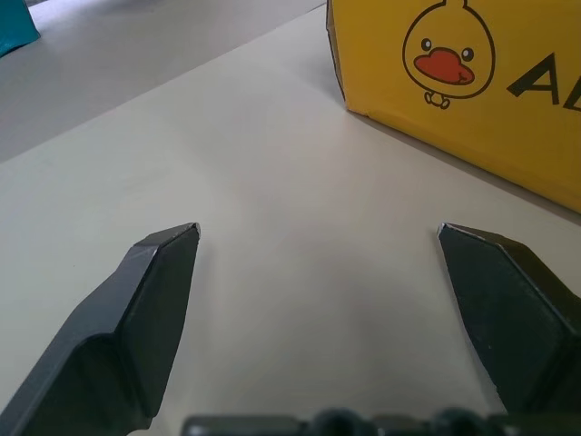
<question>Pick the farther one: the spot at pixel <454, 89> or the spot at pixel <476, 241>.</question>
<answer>spot at pixel <454, 89></answer>
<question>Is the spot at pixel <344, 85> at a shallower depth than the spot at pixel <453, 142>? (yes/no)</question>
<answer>no</answer>
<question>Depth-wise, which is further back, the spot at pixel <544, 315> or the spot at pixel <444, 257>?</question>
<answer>spot at pixel <444, 257></answer>
